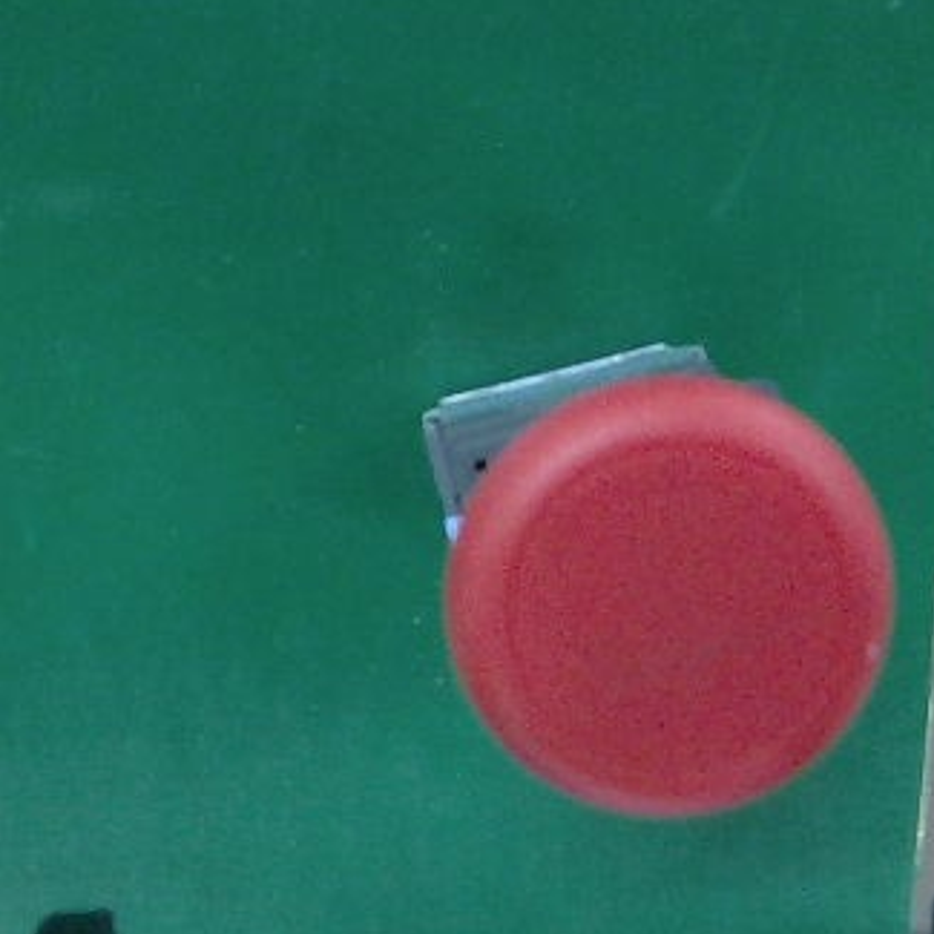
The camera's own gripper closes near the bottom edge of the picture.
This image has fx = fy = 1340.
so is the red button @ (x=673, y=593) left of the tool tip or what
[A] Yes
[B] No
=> [B]
